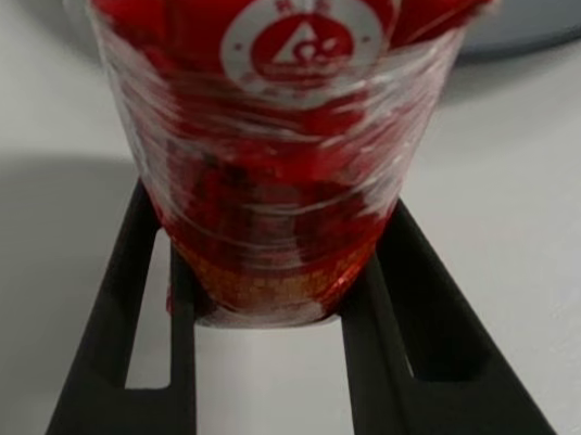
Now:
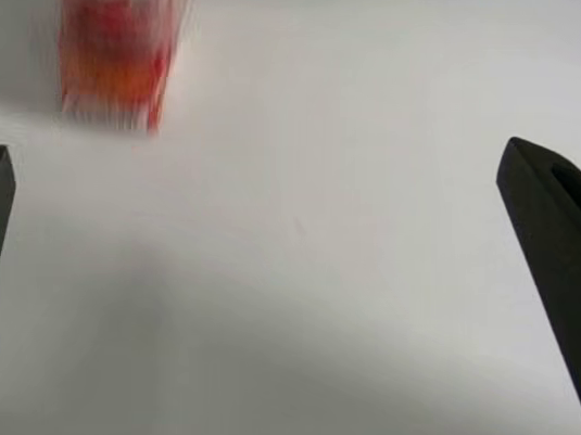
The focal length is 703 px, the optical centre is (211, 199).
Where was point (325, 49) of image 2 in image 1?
[574, 202]
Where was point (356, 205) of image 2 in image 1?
out of view
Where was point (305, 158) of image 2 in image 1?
out of view
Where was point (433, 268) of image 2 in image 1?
out of view
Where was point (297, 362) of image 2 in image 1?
out of view
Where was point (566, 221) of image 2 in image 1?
on the gripper
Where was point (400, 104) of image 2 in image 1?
out of view
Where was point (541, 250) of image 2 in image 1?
on the gripper
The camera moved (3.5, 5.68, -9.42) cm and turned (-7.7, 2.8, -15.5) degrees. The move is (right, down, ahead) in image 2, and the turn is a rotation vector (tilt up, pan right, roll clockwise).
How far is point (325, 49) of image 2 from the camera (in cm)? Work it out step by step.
Match in image 1: (574, 202)
Lens distortion: small
Without the rotation = (574, 202) rotated by (7.7, -2.8, 15.5) degrees = (531, 200)
Disparity in x = 531 − 325 = 206 px
Pixels from centre = 531 − 211 = 320 px
Depth = (focal length × move right − pixels from centre × move ahead) / disparity = (703 × 3.5 − 320 × (-9.42)) / 206 = (2460.5 − (-3014.4)) / 206 = 5474.9 / 206 = 26.6 cm
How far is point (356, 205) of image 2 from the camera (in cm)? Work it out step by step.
Match in image 1: out of view, so can't triangulate
Depth ≈ 24.4 cm
